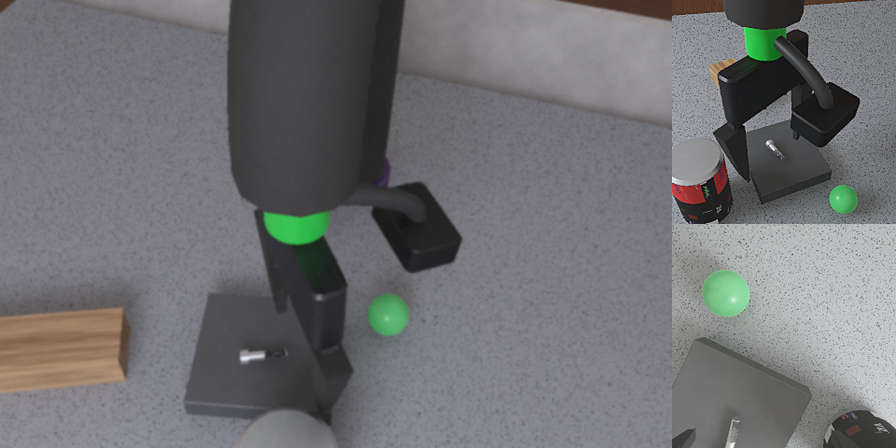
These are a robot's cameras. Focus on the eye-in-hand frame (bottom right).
The bolt at (733, 432) is at a depth of 16.3 centimeters.
The range from the camera to point (853, 334) is 19.4 centimeters.
Between point (742, 237) and the bolt at (733, 432), the distance is 17.5 centimeters.
The ball at (725, 293) is at a depth of 14.8 centimeters.
In camera coordinates, the box at (726, 395) has a depth of 17.0 centimeters.
The range from the camera to point (879, 260) is 18.9 centimeters.
Relative to the camera, point (770, 443) sits at a depth of 17.5 centimeters.
